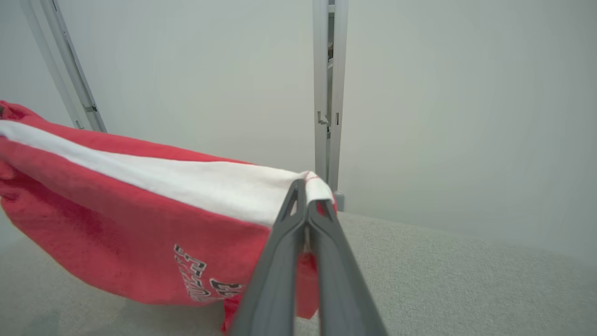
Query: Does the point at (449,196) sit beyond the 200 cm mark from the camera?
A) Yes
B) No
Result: B)
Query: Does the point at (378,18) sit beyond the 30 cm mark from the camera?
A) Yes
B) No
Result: A)
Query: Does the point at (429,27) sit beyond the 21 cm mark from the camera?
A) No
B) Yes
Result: B)
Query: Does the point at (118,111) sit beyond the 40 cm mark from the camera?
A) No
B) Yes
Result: B)
